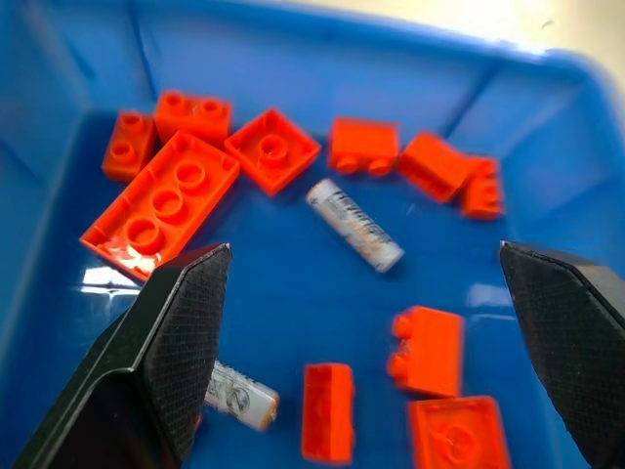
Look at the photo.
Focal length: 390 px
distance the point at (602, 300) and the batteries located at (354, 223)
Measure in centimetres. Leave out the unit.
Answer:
11
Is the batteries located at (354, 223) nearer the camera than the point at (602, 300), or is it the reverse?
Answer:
point at (602, 300)
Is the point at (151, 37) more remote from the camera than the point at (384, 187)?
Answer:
Nope.
